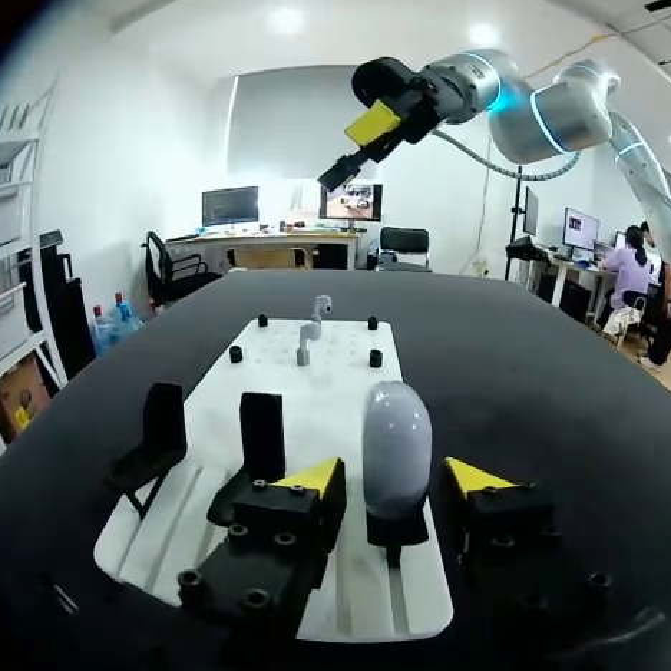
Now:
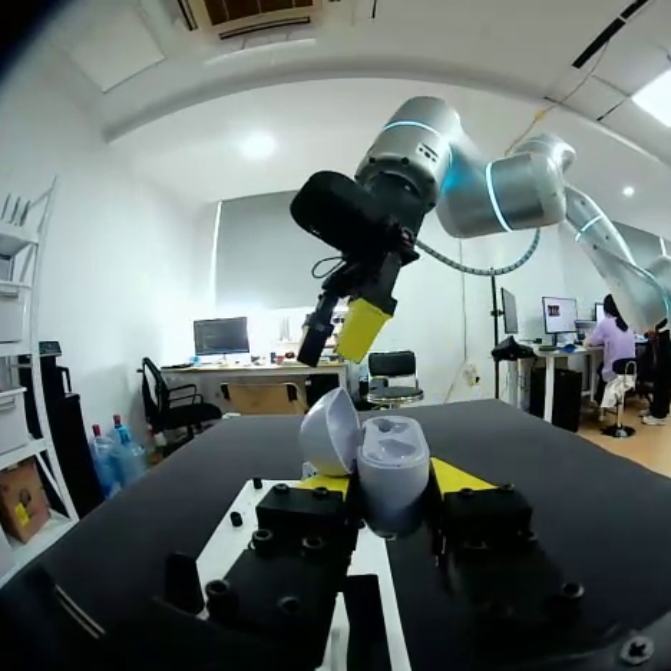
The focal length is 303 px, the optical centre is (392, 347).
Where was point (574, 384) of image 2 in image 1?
[581, 301]
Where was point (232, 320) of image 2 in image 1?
[243, 189]
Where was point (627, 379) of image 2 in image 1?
[634, 312]
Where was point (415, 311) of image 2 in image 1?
[434, 195]
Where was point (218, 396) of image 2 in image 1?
[223, 264]
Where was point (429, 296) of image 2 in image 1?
[450, 181]
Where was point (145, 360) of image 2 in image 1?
[150, 234]
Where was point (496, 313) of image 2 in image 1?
[517, 210]
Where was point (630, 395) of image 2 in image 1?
[632, 330]
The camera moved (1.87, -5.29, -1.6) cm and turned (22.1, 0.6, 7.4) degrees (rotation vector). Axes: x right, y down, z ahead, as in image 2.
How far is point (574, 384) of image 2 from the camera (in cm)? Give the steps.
In image 1: (581, 301)
Lens distortion: too large to triangulate
Depth by eye: about 217.4 cm
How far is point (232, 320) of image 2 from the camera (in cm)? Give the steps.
In image 1: (243, 189)
Lens distortion: too large to triangulate
Depth by eye: about 255.2 cm
